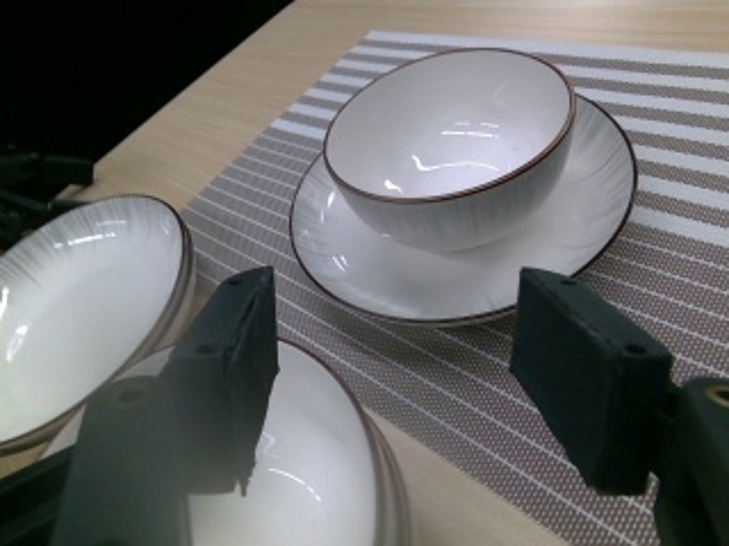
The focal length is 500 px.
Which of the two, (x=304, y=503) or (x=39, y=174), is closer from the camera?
(x=304, y=503)

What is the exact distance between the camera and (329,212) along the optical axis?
29.9 cm

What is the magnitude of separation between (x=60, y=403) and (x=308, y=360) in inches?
8.29

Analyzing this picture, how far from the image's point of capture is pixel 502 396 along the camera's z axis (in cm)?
21.8

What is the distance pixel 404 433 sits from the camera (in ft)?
0.725

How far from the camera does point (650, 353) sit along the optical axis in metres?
0.070

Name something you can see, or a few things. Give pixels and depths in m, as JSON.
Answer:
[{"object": "white bowl", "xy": [452, 137], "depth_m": 0.266}, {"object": "larger ribbed plate", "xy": [42, 308], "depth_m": 0.337}, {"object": "white plate", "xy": [588, 214], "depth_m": 0.250}]

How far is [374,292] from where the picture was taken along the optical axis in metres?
0.260

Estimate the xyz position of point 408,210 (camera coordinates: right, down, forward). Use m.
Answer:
(0.018, -0.026, 0.204)

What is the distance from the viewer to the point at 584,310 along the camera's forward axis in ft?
0.272

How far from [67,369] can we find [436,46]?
1.215 feet

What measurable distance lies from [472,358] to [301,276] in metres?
0.117

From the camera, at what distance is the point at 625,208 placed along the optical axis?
0.221 meters

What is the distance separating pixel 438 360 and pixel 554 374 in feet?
0.500

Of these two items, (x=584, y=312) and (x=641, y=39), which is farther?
(x=641, y=39)

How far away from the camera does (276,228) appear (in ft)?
1.096

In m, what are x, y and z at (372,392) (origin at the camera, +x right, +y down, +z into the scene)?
(0.004, 0.057, 0.238)

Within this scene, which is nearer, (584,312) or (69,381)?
(584,312)
